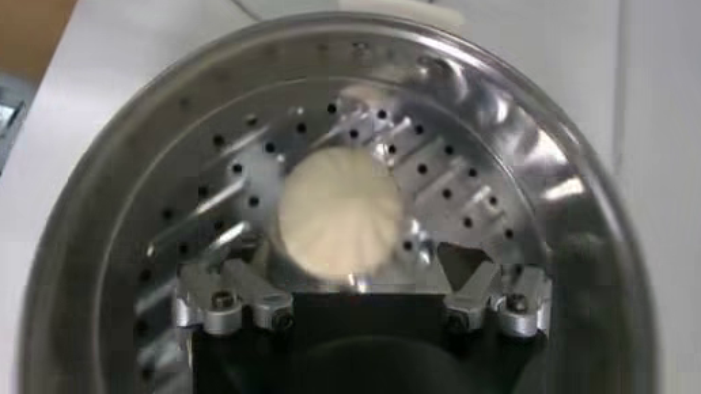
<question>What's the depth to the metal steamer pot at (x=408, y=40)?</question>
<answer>It's about 24.7 cm away.</answer>
